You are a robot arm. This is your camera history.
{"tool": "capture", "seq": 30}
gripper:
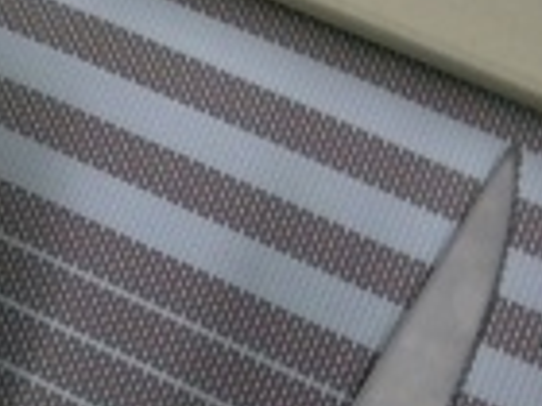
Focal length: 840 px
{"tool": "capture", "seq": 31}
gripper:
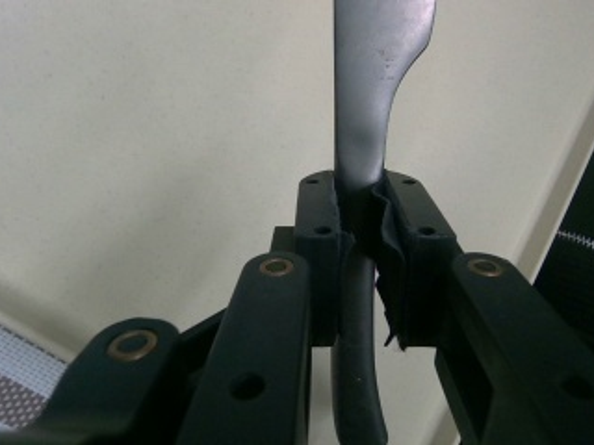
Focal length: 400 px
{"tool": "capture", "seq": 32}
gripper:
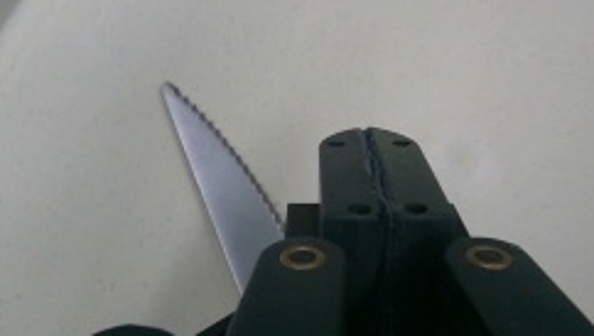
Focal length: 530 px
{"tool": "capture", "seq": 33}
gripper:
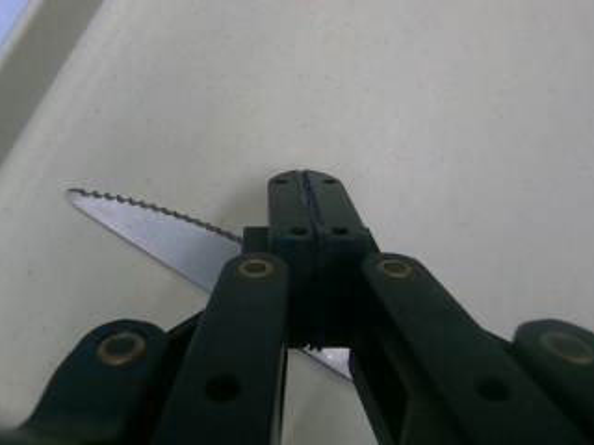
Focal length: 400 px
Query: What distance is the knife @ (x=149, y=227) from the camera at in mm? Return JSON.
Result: {"value_mm": 104}
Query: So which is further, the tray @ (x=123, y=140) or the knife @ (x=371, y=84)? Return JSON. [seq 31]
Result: {"value": "tray"}
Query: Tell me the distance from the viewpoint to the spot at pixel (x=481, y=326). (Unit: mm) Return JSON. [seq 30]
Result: {"value_mm": 192}
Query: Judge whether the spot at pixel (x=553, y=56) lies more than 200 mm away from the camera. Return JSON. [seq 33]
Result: {"value": false}
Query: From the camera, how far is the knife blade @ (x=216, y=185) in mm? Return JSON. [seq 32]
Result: {"value_mm": 141}
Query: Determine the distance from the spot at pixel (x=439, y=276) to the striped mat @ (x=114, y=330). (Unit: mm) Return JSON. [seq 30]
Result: {"value_mm": 72}
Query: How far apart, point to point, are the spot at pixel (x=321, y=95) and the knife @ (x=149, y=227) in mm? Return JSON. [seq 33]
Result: {"value_mm": 60}
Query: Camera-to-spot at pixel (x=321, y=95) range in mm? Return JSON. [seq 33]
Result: {"value_mm": 115}
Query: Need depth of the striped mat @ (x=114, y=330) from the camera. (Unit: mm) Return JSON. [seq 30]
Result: {"value_mm": 182}
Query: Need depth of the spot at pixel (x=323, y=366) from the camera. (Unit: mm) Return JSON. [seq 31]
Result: {"value_mm": 173}
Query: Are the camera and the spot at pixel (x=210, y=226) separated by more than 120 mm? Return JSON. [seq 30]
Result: {"value": true}
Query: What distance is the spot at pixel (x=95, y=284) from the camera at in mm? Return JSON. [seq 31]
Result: {"value_mm": 144}
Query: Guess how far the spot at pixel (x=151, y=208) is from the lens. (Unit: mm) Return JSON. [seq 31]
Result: {"value_mm": 153}
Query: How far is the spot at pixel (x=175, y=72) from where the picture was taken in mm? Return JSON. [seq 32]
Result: {"value_mm": 147}
